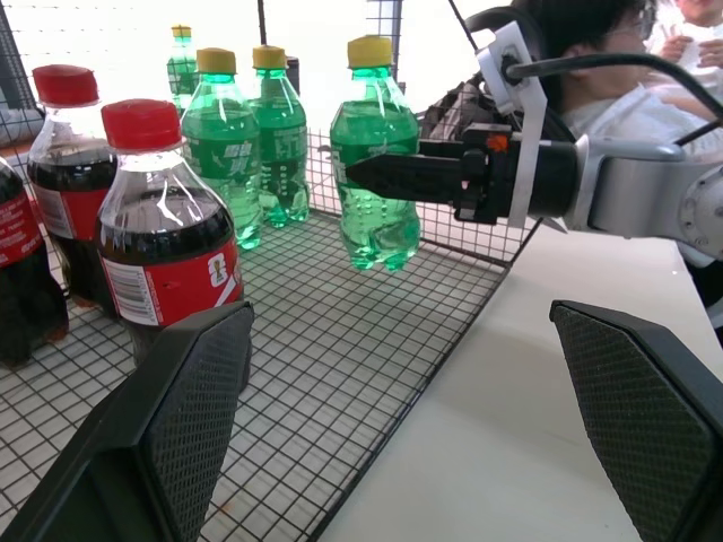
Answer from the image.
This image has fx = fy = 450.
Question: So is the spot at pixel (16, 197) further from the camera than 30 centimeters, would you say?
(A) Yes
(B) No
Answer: B

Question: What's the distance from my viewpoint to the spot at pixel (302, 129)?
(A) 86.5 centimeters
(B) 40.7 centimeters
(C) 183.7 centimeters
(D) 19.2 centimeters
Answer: B

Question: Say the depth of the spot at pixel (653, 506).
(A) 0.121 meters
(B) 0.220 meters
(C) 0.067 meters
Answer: C

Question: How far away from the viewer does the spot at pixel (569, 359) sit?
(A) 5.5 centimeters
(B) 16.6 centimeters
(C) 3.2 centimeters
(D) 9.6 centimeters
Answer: D

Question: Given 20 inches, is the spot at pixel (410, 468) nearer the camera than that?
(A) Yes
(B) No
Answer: A

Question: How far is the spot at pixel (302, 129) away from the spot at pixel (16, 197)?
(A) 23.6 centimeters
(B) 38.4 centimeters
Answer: A

